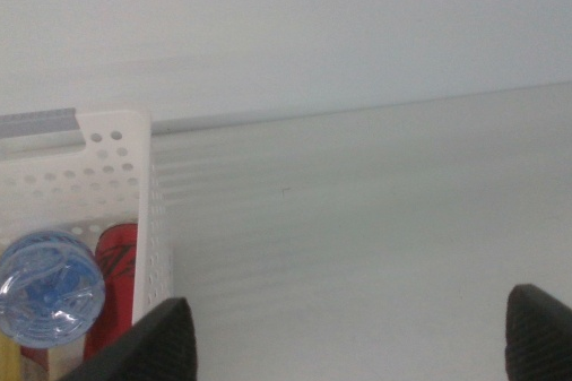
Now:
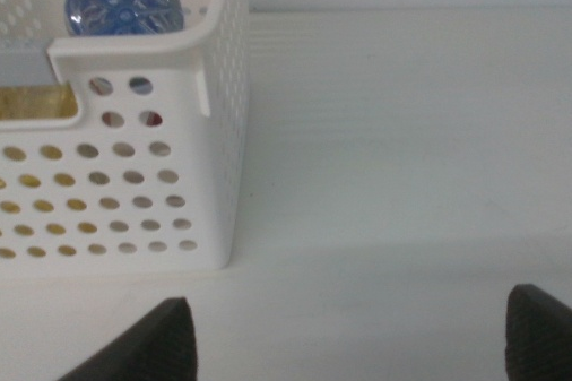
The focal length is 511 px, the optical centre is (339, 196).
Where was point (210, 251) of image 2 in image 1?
out of view
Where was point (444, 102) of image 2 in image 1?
[357, 249]
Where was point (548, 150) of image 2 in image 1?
[445, 307]
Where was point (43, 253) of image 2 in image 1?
out of view
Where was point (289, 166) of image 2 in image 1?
[222, 356]
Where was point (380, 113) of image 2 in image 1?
[300, 271]
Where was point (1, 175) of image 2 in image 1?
out of view
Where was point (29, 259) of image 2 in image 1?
out of view
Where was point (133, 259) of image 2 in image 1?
out of view
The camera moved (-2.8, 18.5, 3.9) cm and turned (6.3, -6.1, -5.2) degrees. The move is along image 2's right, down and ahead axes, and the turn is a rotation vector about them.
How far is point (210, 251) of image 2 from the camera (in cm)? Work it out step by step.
Same point in image 1: out of view, so can't triangulate
Estimated depth ≈ 27.6 cm
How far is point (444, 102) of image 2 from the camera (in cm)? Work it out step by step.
Same point in image 1: (357, 249)
Lens distortion: small
Corrected for the turn = (357, 249) rotated by (-6.3, 6.1, 5.2) degrees = (405, 311)
Parallax in y = 311 − 102 = 209 px
Pixels from centre = 311 − 196 = 115 px
Depth = (focal length × move down − pixels from centre × move ahead) / parallax = (511 × 18.5 − 115 × 3.9) / 209 = (9453.5 − 448.5) / 209 = 9005 / 209 = 43.1 cm
